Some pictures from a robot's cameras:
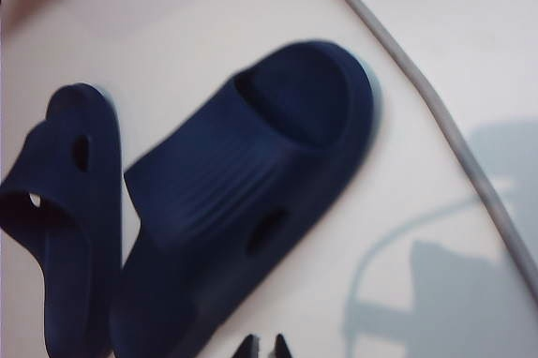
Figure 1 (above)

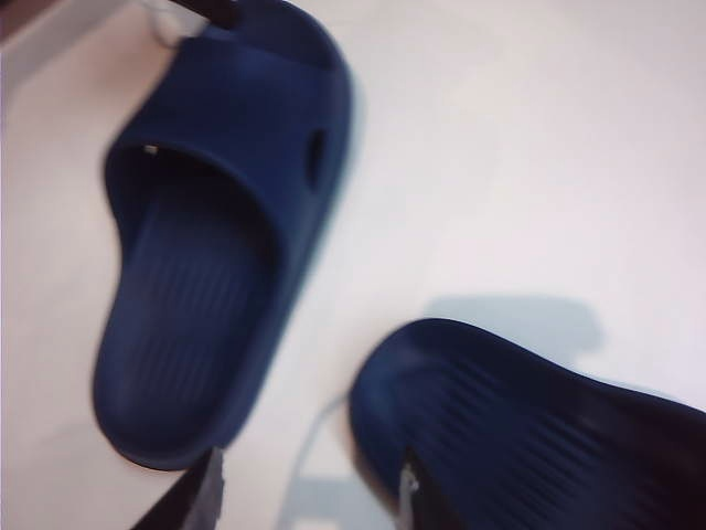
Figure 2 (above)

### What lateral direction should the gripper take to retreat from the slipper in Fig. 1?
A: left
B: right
B

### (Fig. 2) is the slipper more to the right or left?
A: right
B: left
B

